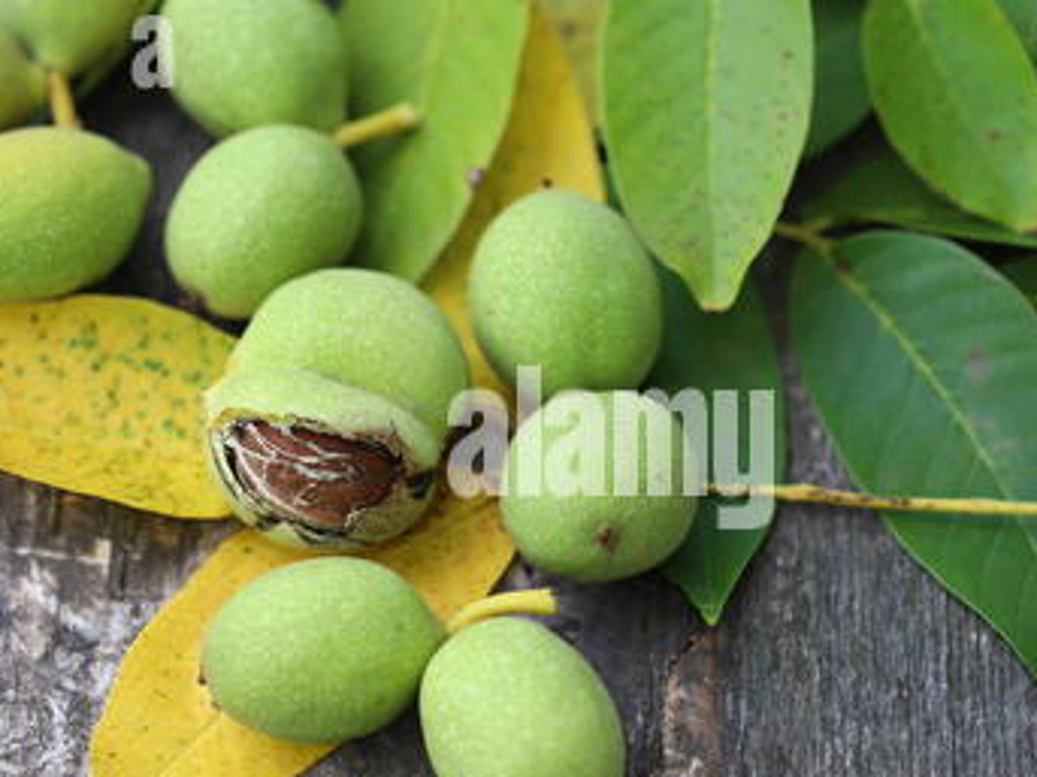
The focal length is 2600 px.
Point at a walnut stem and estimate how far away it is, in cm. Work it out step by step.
Location: (503, 609)
Opposite edges: (445, 624), (557, 600)
Apparent size = sqrt((557 - 445)^2 + (624 - 600)^2) = 115 px
True size: about 2.1 cm
Depth = focal length * true size / apparent size = 2600 * 2.1 / 115 = 47.5 cm
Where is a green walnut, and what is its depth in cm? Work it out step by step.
Location: (337, 409)
Opposite edges: (282, 542), (391, 276)
Apparent size = sqrt((391 - 282)^2 + (542 - 276)^2) = 287 px
True size: about 5.3 cm
Depth = focal length * true size / apparent size = 2600 * 5.3 / 287 = 48.0 cm
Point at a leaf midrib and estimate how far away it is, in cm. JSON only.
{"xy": [981, 455], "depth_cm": 50.1}
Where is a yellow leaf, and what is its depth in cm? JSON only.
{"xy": [179, 711], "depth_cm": 47.6}
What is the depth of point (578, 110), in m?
0.537
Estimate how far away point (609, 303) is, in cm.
49.3
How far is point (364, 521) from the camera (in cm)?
48.8
